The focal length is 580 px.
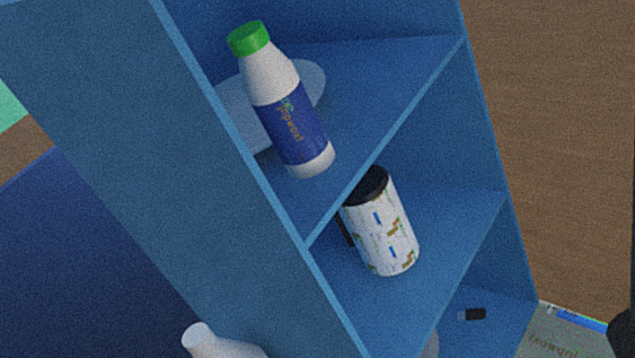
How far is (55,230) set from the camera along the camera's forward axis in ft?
3.245

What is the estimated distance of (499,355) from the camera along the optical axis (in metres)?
0.776

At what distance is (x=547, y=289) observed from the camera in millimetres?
1552

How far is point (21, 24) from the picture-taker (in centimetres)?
42.1

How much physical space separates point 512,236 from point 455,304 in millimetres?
173

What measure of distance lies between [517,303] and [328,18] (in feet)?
1.576

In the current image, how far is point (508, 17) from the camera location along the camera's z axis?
2744 mm

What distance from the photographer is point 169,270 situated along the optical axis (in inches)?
25.85

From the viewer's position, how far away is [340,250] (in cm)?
73.1

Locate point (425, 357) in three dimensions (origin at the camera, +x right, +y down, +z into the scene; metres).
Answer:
(0.151, 0.249, 0.803)

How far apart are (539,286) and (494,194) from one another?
99.2 centimetres

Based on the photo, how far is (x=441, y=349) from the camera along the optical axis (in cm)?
81.7

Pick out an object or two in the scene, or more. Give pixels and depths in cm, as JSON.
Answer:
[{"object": "bottle", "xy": [281, 102], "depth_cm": 44.7}, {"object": "plug", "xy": [472, 314], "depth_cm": 83.1}, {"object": "can", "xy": [379, 224], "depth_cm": 61.2}]

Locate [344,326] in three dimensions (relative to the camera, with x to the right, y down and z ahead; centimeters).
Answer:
(2.3, 12.3, 47.8)

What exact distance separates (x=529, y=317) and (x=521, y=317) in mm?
10
